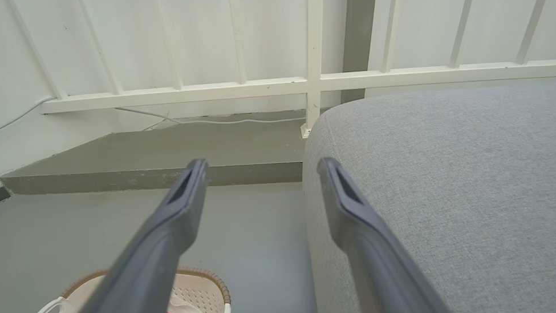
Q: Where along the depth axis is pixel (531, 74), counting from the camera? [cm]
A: 77.1 cm
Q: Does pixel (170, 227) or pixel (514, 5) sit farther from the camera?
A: pixel (514, 5)
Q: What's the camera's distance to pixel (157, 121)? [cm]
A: 101.2 cm
